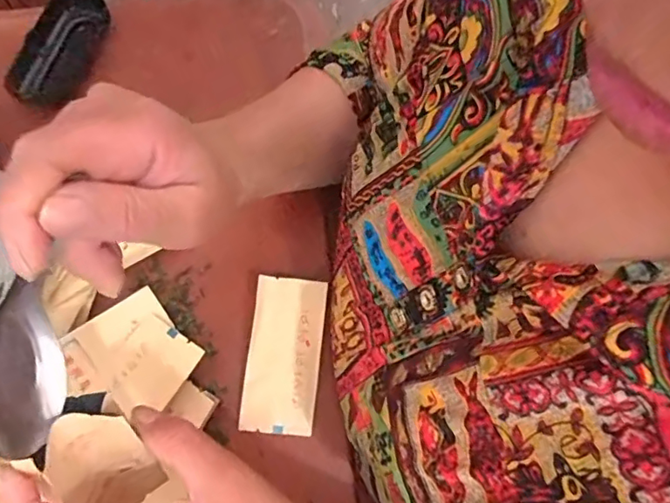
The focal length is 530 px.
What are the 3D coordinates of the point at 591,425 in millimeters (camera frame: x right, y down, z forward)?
(89, 60, 185)

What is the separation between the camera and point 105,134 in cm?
19.3

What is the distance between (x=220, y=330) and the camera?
1.310ft

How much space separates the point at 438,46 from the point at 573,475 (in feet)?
0.671

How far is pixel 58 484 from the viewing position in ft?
0.770

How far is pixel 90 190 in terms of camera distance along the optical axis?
0.190 meters

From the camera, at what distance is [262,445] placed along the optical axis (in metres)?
0.374

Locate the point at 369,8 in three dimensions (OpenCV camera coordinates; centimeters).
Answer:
(9.2, -65.0, 142.3)

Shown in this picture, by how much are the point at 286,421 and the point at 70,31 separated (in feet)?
1.244

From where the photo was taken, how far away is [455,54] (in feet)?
0.844

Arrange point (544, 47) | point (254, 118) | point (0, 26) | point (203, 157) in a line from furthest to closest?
point (0, 26) → point (254, 118) → point (203, 157) → point (544, 47)

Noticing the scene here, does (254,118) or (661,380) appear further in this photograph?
(254,118)

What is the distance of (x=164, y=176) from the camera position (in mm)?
217

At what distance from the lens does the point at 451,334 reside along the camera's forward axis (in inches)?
10.08

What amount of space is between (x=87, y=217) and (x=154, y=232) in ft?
0.099

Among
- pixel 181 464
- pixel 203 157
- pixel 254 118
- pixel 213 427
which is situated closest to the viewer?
pixel 203 157

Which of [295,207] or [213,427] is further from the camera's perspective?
[295,207]

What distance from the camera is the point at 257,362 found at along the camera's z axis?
14.96 inches

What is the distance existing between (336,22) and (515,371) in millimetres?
1367

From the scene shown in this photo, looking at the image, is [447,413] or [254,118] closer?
[447,413]

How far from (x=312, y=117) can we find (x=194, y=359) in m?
0.181

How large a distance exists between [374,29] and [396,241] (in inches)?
6.58

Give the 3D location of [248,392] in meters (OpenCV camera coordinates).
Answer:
(-0.061, 0.100, 0.375)
